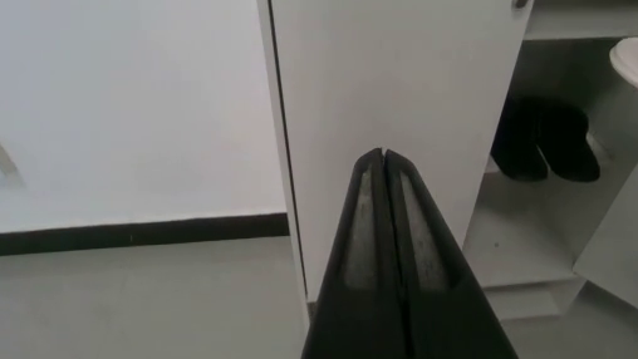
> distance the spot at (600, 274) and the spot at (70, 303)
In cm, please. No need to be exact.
Approximately 94 cm.
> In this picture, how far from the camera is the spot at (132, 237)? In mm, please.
Roughly 868 mm from the viewpoint.
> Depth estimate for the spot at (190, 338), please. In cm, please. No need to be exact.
75 cm from the camera.
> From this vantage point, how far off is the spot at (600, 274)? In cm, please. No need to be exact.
Maybe 62 cm.
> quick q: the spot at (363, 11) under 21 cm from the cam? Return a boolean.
false
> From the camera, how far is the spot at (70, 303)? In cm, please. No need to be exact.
Around 82 cm.
